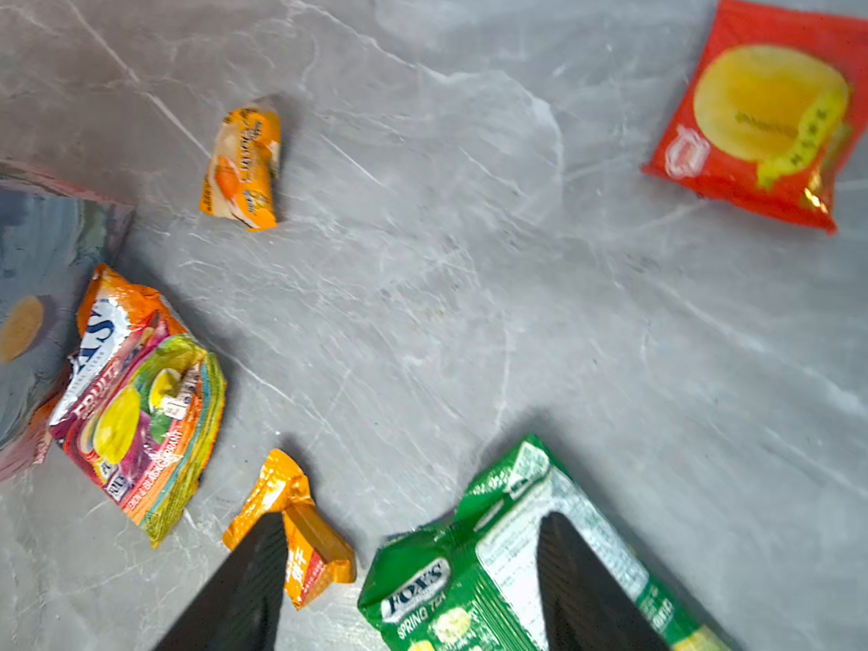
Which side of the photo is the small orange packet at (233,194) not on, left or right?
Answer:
right
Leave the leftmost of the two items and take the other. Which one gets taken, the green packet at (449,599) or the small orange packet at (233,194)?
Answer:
the green packet
